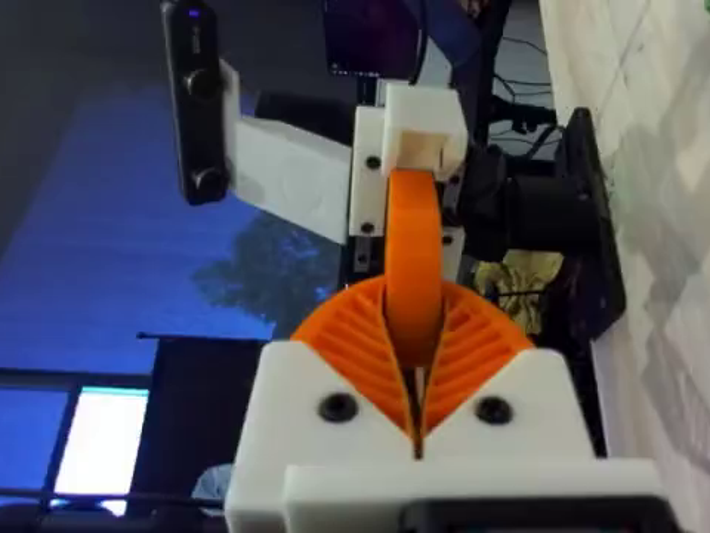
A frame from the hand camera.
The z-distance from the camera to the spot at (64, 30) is 347.6 centimetres.
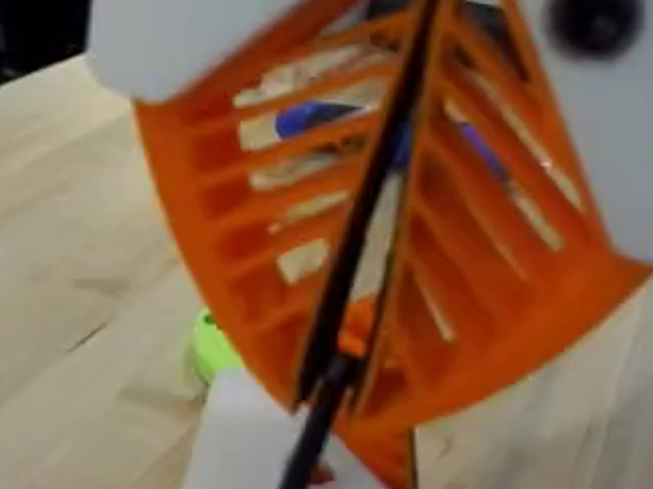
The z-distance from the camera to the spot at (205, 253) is 13.9 centimetres.
